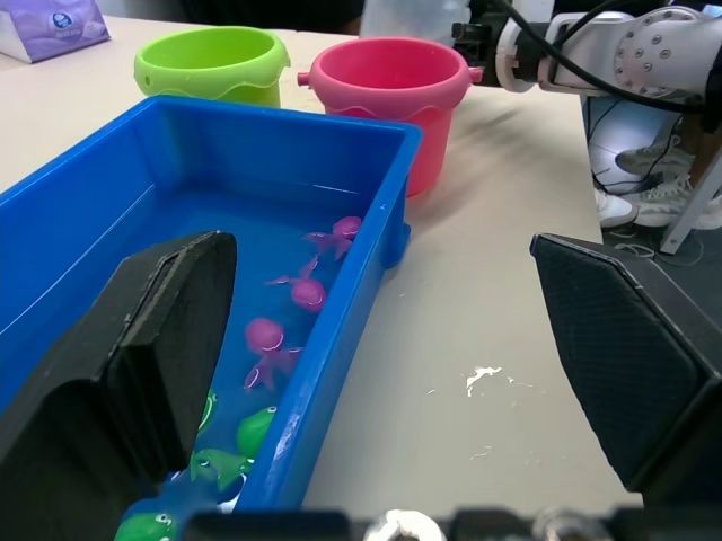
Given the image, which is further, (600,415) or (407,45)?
(407,45)

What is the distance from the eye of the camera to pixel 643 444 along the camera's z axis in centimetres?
6.5

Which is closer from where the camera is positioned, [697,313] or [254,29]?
[697,313]

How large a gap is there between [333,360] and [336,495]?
2.53 inches

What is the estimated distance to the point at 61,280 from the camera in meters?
0.247

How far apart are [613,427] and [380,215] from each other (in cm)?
15.3

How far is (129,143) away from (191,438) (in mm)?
267

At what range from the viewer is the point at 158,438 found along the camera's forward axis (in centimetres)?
6.4

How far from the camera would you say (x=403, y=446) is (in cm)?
20.0

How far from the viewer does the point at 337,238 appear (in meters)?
0.293

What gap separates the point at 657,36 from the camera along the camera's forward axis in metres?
0.305

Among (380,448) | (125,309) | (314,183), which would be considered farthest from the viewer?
(314,183)

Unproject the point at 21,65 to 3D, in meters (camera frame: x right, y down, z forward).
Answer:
(-0.464, -0.280, 0.601)

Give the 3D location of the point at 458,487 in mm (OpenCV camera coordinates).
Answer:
(42, 92, 186)

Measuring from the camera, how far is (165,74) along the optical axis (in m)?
0.305

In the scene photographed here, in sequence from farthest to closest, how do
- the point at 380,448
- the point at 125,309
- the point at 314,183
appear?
the point at 314,183 > the point at 380,448 > the point at 125,309

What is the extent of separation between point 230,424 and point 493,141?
34.6cm

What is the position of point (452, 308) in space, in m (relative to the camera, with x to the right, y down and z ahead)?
(0.055, 0.023, 0.263)

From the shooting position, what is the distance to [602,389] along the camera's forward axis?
7.4 cm

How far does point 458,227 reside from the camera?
1.064 ft

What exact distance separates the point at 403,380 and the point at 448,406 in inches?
1.01

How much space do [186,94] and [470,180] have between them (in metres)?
0.228

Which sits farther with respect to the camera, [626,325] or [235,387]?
[235,387]
